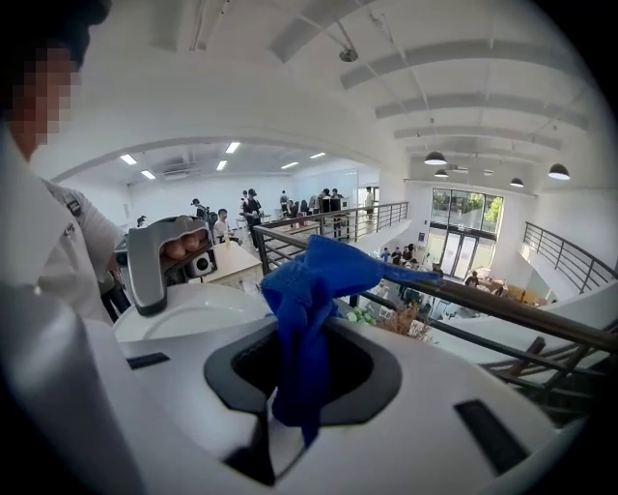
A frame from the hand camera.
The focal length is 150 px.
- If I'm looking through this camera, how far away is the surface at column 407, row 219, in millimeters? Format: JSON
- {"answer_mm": 6245}
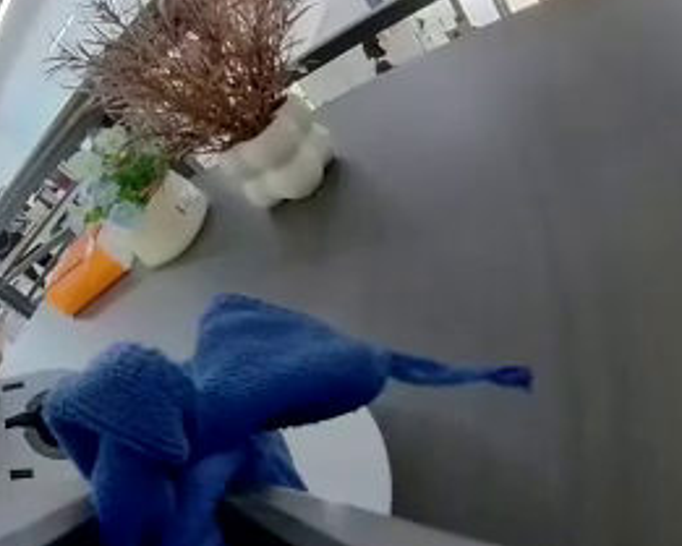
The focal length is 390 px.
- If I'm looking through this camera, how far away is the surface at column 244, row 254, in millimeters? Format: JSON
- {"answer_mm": 399}
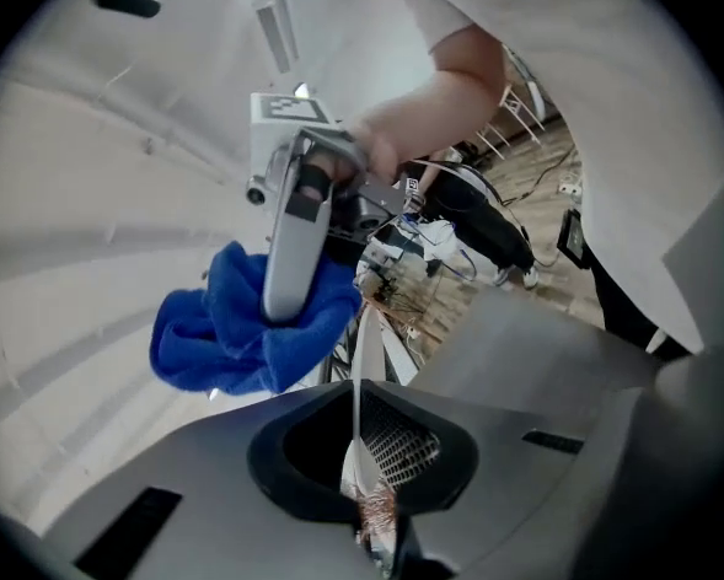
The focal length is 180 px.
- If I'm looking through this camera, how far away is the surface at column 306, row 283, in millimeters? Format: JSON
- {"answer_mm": 113}
